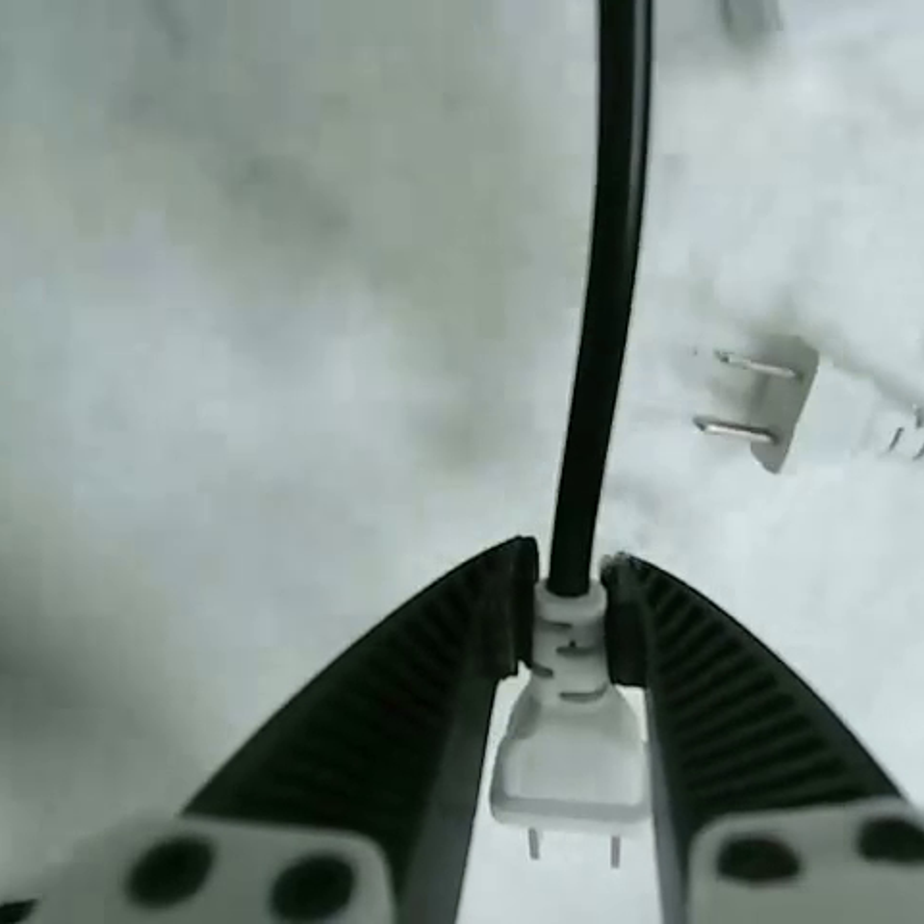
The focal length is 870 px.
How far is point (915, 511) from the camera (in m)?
0.175
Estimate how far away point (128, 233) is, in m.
0.146
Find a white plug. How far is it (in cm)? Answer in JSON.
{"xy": [572, 755], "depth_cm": 12.5}
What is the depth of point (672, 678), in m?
0.104
